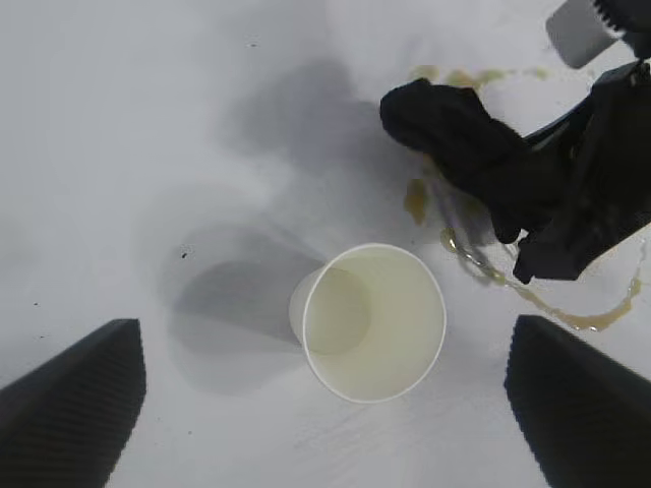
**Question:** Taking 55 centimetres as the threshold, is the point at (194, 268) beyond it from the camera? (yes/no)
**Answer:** No

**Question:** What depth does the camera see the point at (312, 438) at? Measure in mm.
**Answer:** Looks like 301 millimetres.

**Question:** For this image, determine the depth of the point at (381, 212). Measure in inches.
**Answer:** It's roughly 12.8 inches from the lens.

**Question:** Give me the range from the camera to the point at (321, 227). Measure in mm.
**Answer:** It's about 314 millimetres away.

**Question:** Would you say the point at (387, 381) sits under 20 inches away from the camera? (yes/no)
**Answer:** Yes

